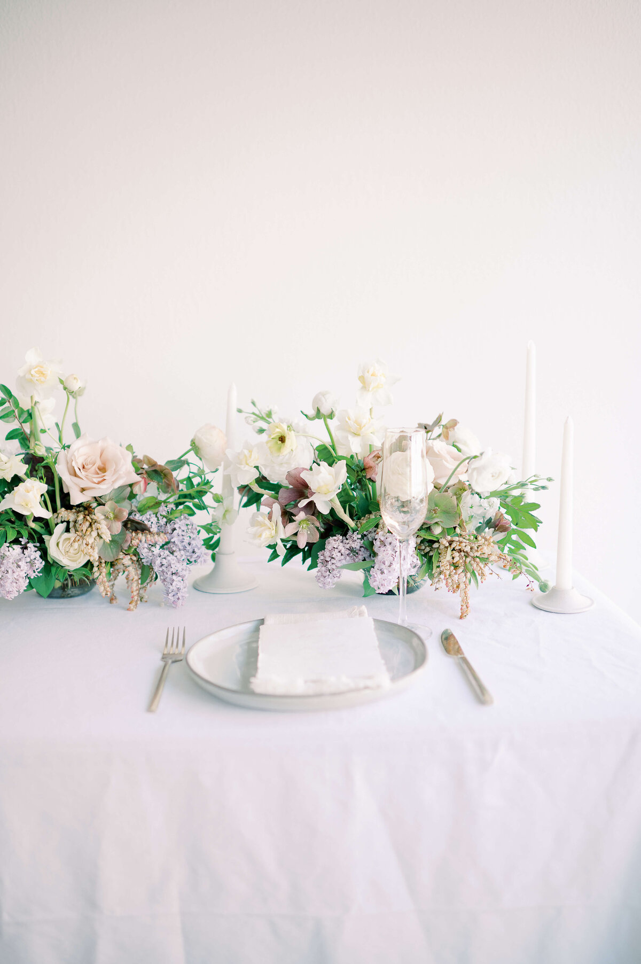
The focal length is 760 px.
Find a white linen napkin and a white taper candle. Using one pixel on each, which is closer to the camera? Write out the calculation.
White linen napkin: pixel (318, 654), depth ≈ 81.5 cm
White taper candle: pixel (565, 510), depth ≈ 98.1 cm
Compare the depths: 81.5 < 98.1
Answer: white linen napkin
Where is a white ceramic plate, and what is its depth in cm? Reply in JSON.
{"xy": [242, 655], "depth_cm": 84.5}
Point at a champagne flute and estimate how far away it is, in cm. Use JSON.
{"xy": [404, 497], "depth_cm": 87.5}
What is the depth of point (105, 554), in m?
0.978
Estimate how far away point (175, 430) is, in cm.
158.7
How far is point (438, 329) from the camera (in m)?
1.592
